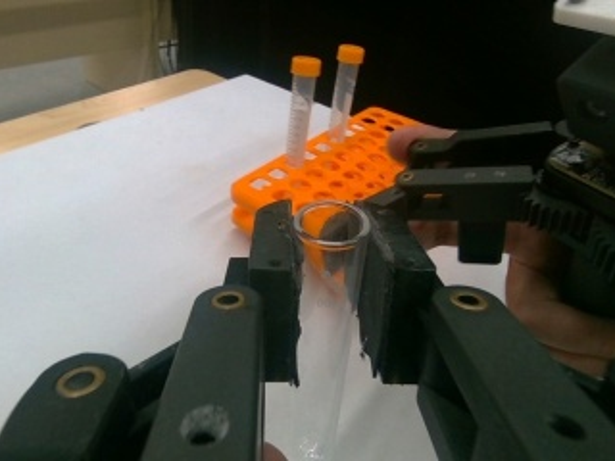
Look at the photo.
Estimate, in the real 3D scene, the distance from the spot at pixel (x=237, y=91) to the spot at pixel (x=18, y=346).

43.0cm or so.

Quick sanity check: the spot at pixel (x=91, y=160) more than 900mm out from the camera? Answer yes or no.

no

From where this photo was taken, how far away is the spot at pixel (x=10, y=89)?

184.7cm from the camera.

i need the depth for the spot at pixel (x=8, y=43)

Approximately 133.3cm.

